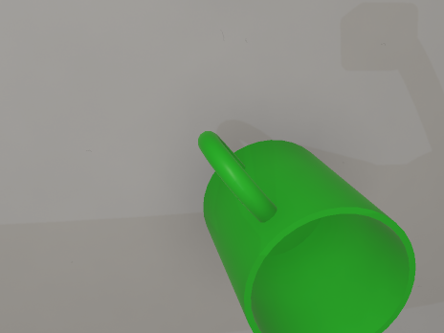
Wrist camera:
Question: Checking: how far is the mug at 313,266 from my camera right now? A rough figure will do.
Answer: 29 cm, roughly.

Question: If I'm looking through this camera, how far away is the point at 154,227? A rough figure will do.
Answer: Maybe 29 cm.

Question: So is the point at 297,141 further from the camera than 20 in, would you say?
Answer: no

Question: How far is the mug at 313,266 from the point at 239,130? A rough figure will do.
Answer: That's roughly 9 cm.

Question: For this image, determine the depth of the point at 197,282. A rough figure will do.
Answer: Maybe 31 cm.

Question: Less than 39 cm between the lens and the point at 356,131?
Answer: yes

